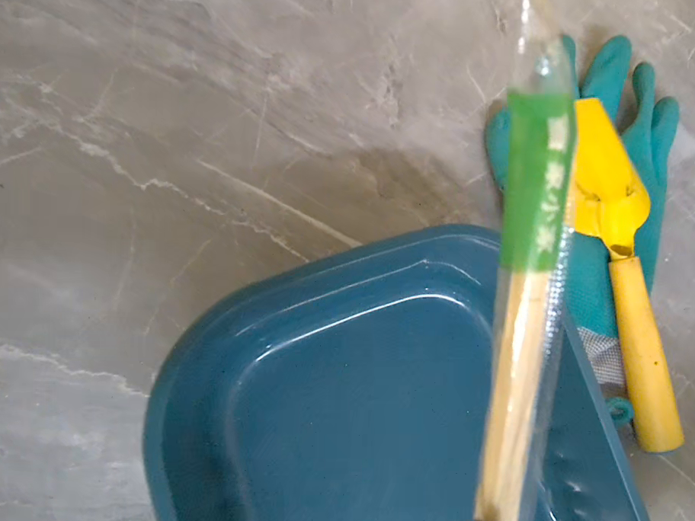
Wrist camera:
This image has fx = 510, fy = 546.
farther from lens, the spot at pixel (x=326, y=113) or the spot at pixel (x=206, y=429) = The spot at pixel (x=326, y=113).
the spot at pixel (x=342, y=330) depth = 25.8 cm.
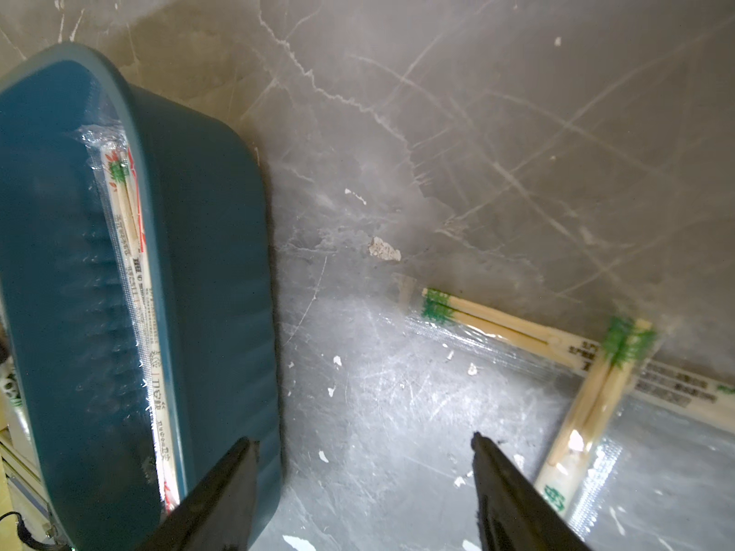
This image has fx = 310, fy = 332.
the spot at pixel (x=474, y=418) depth = 13.0 cm.
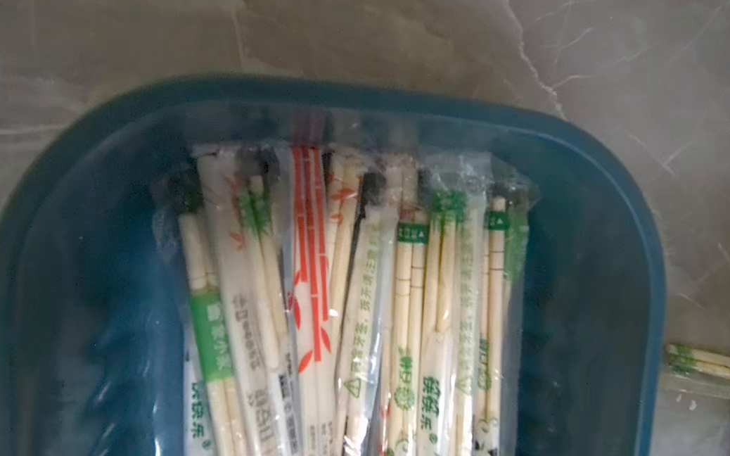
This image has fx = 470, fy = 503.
the spot at pixel (x=314, y=166) depth = 15.3 cm.
